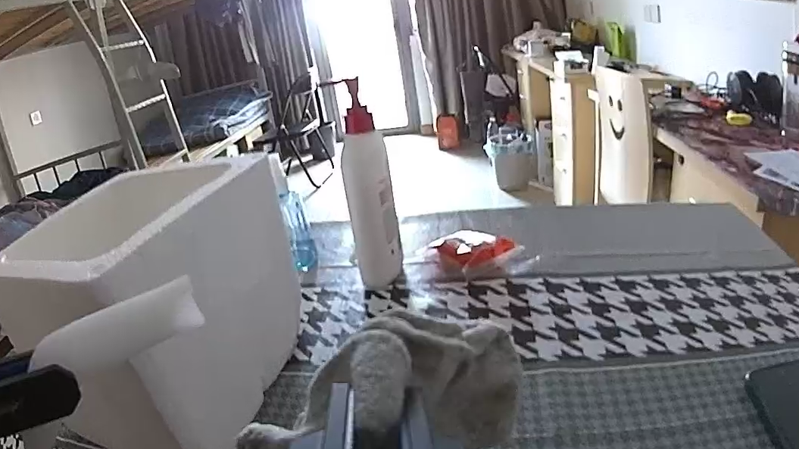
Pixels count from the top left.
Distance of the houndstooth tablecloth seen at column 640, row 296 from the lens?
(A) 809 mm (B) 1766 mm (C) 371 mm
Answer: C
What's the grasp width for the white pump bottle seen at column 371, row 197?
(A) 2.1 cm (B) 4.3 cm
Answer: B
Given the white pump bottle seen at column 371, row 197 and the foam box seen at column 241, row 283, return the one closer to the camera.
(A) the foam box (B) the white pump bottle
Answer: A
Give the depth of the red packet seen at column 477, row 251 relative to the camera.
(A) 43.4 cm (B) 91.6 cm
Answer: A
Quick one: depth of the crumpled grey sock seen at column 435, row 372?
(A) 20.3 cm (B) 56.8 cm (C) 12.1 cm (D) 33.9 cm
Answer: C
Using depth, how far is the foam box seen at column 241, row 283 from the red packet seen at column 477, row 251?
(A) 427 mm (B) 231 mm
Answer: B
